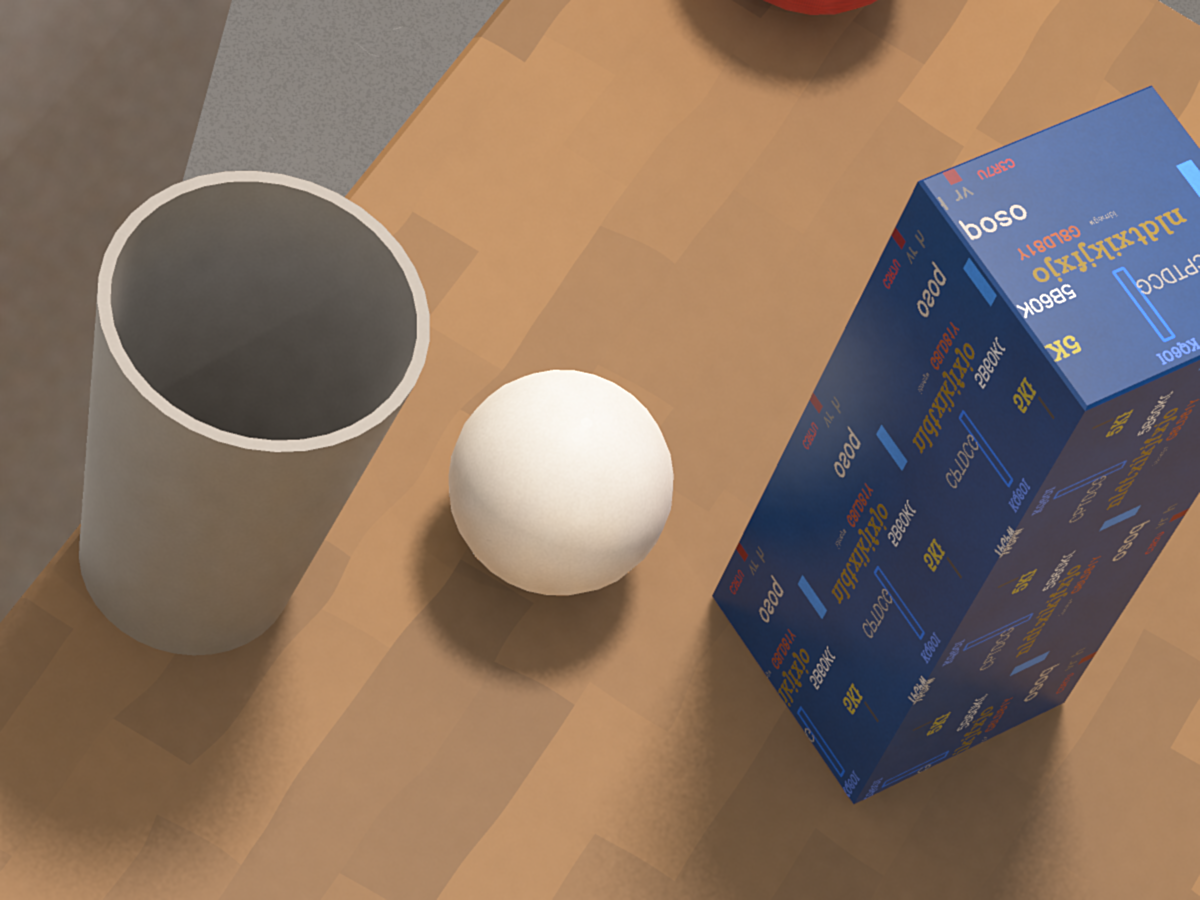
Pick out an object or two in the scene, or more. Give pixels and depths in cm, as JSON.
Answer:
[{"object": "ball", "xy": [560, 482], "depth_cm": 115.2}]

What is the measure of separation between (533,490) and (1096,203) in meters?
0.171

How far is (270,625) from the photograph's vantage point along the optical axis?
3.841 feet

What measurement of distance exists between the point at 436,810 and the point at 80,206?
0.461 metres

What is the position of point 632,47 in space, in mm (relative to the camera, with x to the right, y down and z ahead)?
(9, -112, 1298)

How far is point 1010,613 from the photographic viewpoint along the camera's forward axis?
1.123 metres

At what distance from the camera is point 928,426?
108.7cm

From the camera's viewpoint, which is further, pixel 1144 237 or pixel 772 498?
pixel 772 498

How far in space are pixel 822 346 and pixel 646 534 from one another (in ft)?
0.374

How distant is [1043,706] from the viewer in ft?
3.956

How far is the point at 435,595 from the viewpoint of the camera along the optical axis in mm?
1188

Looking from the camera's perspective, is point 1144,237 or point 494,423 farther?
point 494,423

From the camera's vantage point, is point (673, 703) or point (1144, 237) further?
point (673, 703)

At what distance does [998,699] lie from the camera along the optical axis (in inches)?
46.36

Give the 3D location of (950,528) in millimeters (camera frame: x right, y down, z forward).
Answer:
(82, 18, 1096)

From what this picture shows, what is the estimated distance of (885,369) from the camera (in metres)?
1.094

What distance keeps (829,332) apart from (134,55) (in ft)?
1.125

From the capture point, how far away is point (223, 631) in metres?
1.152
